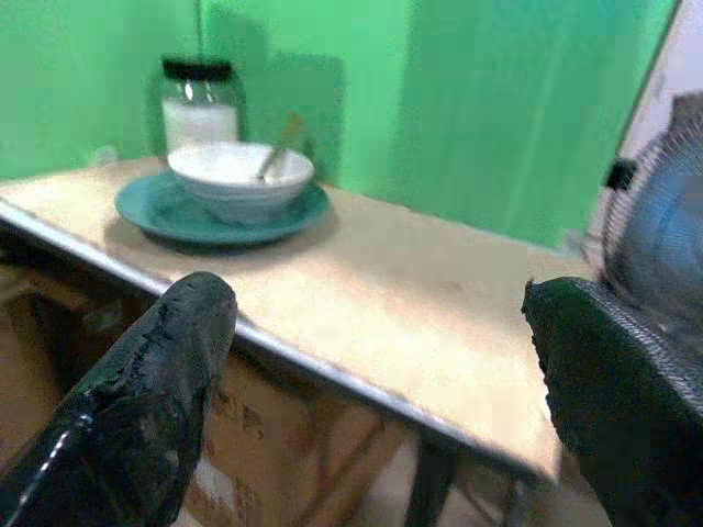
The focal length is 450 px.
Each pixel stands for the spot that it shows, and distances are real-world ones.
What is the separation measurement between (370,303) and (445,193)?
0.253 metres

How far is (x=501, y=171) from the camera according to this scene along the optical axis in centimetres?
52.4

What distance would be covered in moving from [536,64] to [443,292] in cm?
26.9

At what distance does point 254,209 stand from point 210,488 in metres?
0.541

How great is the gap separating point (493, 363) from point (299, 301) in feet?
0.512

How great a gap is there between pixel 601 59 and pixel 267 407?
0.546m

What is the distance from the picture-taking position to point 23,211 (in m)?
0.481

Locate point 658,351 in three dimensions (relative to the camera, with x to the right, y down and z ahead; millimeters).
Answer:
(46, 13, 67)

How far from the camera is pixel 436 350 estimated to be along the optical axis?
0.325m

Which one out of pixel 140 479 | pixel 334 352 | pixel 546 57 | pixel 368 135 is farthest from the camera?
pixel 368 135

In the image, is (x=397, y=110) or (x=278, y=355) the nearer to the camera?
(x=278, y=355)

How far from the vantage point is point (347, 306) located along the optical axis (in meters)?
0.364

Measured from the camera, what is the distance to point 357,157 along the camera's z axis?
2.008ft

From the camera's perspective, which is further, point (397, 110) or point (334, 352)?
point (397, 110)

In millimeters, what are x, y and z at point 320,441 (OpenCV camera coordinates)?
(-44, 252, 626)

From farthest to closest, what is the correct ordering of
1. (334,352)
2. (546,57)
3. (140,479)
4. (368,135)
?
(368,135)
(546,57)
(334,352)
(140,479)

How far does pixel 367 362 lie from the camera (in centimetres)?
30.7

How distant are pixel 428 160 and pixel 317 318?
0.305m

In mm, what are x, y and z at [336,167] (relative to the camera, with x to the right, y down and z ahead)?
(-21, -135, 633)

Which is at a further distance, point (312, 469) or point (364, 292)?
point (312, 469)

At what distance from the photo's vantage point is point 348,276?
1.337 feet

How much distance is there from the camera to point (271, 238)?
0.466 metres

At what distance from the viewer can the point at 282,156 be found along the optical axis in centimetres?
55.2
